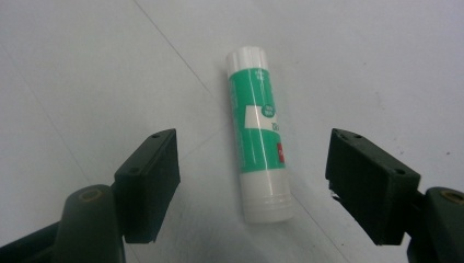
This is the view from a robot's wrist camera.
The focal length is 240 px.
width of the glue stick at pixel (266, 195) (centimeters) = 2.3
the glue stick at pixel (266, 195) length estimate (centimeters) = 9.4
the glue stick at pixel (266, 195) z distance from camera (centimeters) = 11.7
